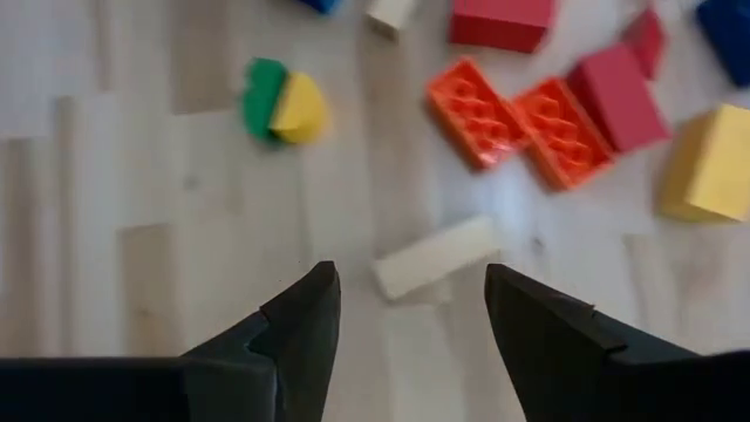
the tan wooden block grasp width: 3 cm
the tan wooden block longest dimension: 8 cm
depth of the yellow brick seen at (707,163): 21 cm
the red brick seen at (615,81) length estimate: 6 cm
